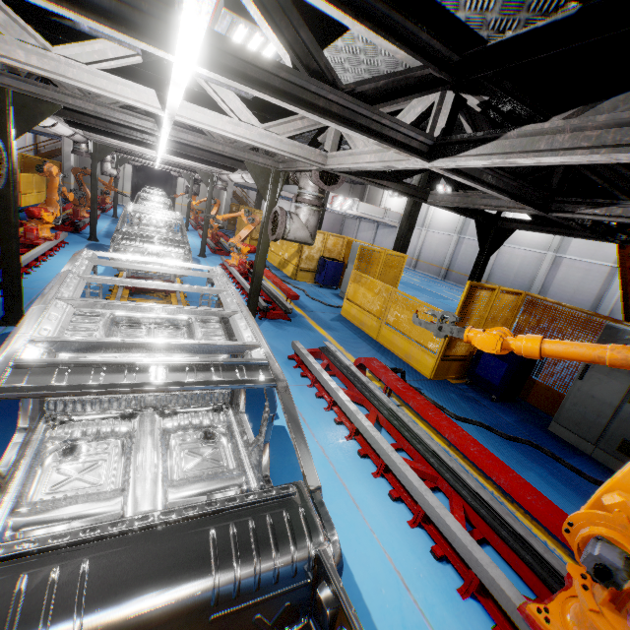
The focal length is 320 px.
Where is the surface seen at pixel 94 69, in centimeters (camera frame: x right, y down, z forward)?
(-213, -238, 306)

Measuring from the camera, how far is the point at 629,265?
5.78m

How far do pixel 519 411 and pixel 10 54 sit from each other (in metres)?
8.87

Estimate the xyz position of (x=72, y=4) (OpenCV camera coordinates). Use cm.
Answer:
(-118, -151, 153)

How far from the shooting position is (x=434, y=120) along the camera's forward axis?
2.70 metres

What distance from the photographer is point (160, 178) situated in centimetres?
3366

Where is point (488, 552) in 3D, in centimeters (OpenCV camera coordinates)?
(175, 239, 317)

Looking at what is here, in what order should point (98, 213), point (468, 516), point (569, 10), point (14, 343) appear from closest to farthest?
point (14, 343), point (569, 10), point (468, 516), point (98, 213)

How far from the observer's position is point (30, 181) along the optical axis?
51.5 feet

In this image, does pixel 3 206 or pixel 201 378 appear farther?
pixel 3 206

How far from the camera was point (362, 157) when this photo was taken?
3.64 meters

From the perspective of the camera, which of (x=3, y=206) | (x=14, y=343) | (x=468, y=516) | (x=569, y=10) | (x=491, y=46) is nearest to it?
(x=14, y=343)

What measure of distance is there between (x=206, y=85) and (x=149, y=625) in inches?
173

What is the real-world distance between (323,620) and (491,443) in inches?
181

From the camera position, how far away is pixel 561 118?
1854 mm

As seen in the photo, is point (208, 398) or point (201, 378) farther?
point (208, 398)

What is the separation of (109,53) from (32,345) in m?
3.17

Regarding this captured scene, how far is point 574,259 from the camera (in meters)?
20.1

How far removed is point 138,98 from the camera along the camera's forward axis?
330 centimetres

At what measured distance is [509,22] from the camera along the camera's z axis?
80.2 inches

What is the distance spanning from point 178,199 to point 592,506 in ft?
103

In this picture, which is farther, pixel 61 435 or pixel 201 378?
pixel 61 435

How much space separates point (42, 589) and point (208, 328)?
10.1 ft
